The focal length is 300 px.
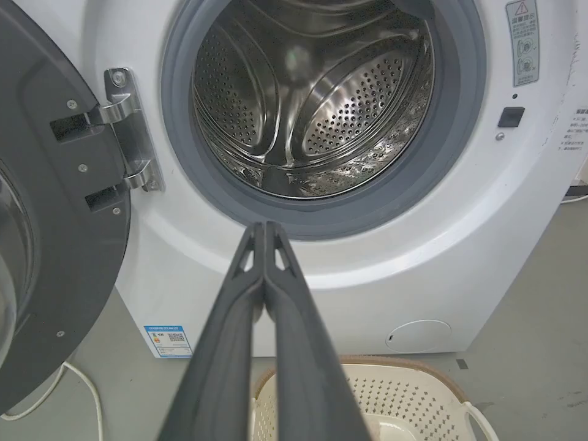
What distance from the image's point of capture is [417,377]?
0.457 meters

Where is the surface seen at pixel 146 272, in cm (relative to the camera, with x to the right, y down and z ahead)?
(-21.8, 7.6, 42.3)

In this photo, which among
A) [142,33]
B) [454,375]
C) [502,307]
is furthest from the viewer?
[502,307]

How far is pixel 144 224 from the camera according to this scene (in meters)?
0.372

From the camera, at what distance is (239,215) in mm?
394

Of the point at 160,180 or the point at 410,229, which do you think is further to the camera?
the point at 410,229

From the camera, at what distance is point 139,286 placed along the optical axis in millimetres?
443

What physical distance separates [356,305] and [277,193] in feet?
0.721

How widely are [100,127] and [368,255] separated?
0.368 metres

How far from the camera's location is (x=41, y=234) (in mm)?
256

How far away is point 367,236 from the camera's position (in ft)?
1.400

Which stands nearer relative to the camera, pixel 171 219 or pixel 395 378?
pixel 171 219

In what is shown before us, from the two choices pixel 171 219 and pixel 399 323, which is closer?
pixel 171 219

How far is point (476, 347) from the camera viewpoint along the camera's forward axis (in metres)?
0.635

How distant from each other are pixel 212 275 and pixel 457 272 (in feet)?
1.169

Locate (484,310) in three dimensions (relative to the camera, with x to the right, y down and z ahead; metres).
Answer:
(0.312, 0.149, 0.513)

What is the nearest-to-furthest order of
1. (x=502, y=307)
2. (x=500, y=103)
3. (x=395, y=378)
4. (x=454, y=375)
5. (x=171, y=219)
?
(x=500, y=103)
(x=171, y=219)
(x=395, y=378)
(x=454, y=375)
(x=502, y=307)

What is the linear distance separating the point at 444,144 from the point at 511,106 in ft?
0.242

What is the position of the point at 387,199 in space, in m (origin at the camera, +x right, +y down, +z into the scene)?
(0.120, -0.028, 0.404)

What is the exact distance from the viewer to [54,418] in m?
0.508

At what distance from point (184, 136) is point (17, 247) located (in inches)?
7.43

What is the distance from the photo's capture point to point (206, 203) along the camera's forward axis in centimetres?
38.4

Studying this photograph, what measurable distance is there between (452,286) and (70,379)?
72.9cm
